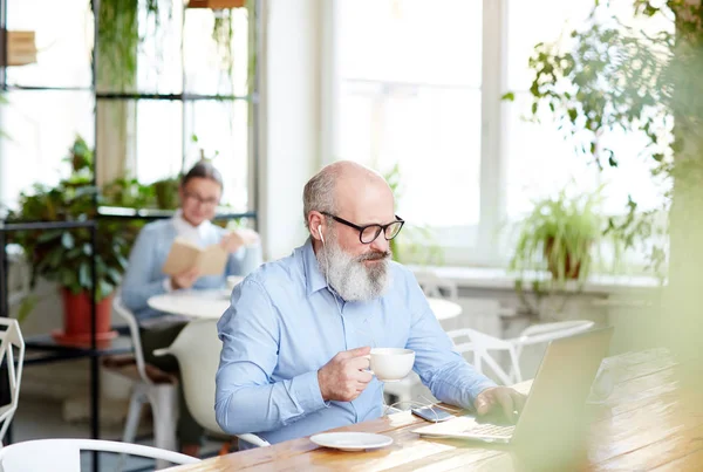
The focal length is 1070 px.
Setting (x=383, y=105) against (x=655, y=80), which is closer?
(x=655, y=80)

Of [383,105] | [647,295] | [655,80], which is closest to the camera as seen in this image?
[655,80]

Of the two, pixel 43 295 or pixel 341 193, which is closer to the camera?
pixel 341 193

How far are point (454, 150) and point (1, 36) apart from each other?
7.68 ft

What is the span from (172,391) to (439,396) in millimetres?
2241

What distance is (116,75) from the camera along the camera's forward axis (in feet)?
17.3

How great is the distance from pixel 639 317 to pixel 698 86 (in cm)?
185

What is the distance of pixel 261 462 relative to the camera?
6.26 feet

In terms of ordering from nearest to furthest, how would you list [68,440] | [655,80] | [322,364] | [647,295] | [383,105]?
[68,440], [322,364], [655,80], [647,295], [383,105]

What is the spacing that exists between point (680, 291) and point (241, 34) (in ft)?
9.11

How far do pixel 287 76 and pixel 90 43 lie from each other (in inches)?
41.3

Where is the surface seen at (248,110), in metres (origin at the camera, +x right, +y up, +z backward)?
(-0.54, 0.66, -5.64)

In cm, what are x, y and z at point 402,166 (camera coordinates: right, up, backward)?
(27, 37, -571)

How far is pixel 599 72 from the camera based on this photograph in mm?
3098

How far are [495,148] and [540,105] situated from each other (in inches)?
16.7

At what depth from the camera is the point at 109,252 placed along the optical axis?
18.3ft

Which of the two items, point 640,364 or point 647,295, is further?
point 647,295

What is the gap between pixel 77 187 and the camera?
538cm

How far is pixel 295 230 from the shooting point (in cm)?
580

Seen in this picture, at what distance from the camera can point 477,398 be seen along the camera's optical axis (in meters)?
2.37

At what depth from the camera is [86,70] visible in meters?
6.07

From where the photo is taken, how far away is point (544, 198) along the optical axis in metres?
4.97

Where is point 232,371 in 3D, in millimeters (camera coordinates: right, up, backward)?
(-262, -299, -2359)
